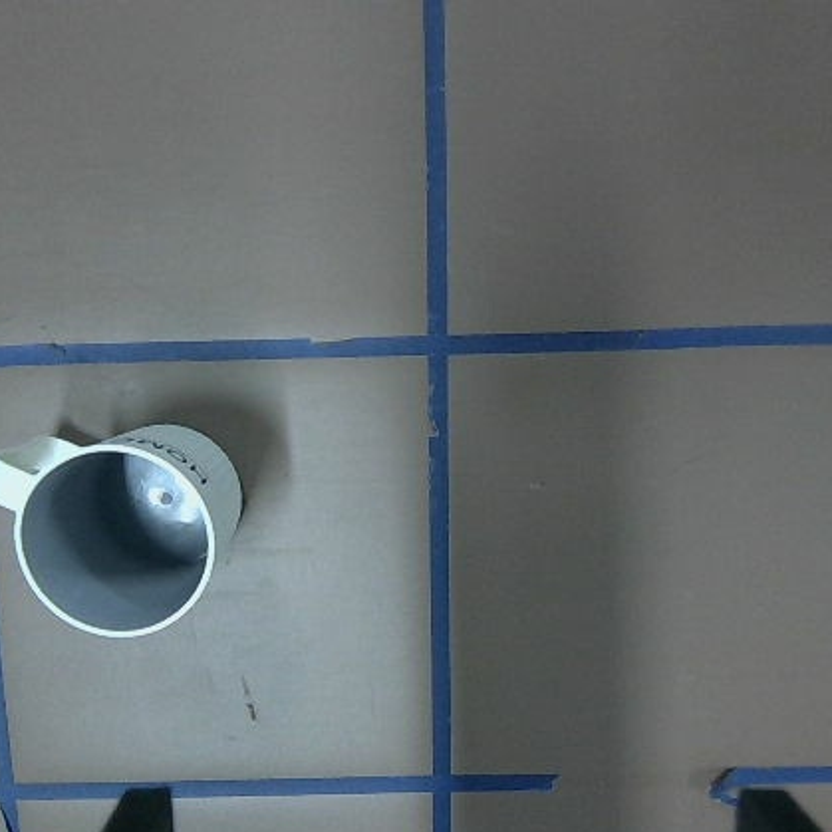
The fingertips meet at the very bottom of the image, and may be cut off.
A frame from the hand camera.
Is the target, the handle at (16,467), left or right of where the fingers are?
left
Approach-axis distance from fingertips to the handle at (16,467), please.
25.5 centimeters
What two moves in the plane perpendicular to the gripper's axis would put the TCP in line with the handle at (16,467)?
17.5 centimeters to the left; 3.4 centimeters up
